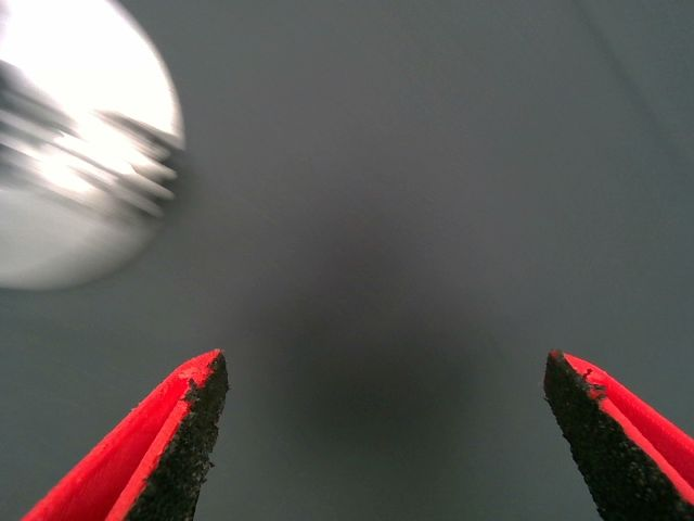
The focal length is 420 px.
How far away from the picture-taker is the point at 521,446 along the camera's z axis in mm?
241

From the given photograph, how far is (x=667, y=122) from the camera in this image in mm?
199

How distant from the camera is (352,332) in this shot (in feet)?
0.69

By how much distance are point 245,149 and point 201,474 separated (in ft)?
0.45

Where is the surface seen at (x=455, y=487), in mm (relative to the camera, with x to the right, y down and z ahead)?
(62, 129, 245)

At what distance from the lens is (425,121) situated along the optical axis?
18.8 centimetres

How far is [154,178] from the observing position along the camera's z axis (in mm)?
180

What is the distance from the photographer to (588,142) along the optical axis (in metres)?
0.20

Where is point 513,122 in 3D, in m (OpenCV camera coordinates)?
(0.075, -0.068, 0.193)

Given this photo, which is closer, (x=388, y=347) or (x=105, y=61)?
(x=105, y=61)

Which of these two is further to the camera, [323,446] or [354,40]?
[323,446]

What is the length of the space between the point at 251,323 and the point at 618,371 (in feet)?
0.68

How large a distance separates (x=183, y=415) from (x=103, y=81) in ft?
0.50

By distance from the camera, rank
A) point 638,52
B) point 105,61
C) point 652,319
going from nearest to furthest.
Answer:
point 105,61
point 638,52
point 652,319

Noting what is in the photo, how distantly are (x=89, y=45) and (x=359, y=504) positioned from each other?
0.26 meters

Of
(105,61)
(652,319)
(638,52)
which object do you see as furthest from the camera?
(652,319)

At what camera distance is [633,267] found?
8.64 inches

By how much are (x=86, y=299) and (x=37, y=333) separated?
0.03 metres

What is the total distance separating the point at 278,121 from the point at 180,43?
4.8 centimetres

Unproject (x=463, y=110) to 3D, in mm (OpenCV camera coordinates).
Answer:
(51, -71, 188)

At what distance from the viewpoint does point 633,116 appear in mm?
197

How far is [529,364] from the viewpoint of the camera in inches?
8.96
